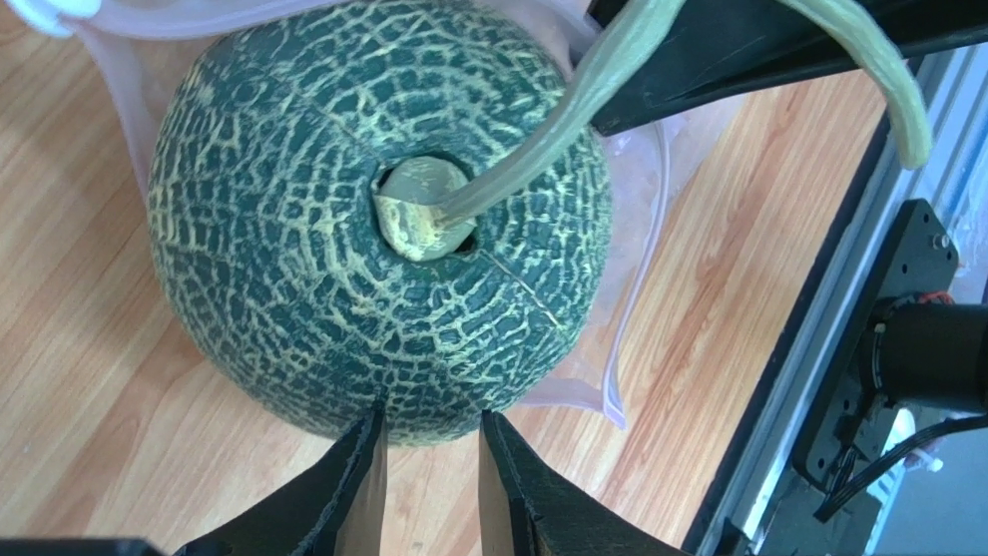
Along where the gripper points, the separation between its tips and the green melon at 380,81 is 4.0 centimetres.
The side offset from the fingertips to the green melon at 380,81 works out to 1.1 centimetres left.
